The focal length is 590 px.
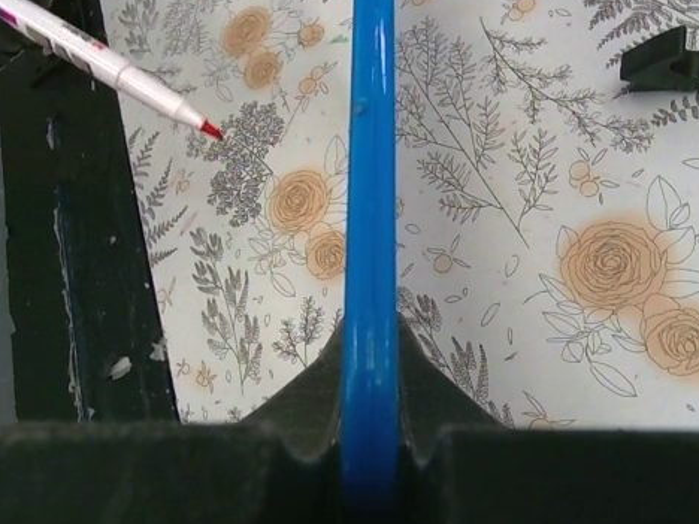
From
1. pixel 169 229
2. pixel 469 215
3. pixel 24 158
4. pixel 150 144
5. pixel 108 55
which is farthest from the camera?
pixel 24 158

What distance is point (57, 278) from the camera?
16.19 inches

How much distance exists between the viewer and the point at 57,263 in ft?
1.367

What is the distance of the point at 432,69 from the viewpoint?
320 millimetres

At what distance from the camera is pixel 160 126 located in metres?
0.412

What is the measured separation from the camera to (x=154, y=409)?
33.9 centimetres

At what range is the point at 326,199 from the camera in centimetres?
32.6

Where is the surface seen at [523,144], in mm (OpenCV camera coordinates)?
(85, -58, 282)

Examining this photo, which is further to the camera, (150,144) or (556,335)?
(150,144)

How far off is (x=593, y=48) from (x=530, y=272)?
4.65 inches

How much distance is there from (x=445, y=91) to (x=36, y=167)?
33.3cm

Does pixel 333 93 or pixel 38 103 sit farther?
pixel 38 103

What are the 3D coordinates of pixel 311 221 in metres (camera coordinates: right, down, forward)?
(-0.021, -0.022, 0.327)

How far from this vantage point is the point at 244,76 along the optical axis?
388mm

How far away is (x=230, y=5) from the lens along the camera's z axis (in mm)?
418

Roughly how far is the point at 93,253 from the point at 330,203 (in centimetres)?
18.2

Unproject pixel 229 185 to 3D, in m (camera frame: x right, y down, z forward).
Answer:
(-0.073, -0.047, 0.364)

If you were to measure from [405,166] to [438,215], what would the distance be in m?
0.036

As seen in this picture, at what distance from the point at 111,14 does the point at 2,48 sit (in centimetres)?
33.3

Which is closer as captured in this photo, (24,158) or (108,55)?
(108,55)

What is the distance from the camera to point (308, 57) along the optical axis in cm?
36.7

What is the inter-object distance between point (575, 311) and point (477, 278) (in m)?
0.047

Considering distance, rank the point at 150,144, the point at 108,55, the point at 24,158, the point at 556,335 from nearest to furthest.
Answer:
the point at 108,55, the point at 556,335, the point at 150,144, the point at 24,158
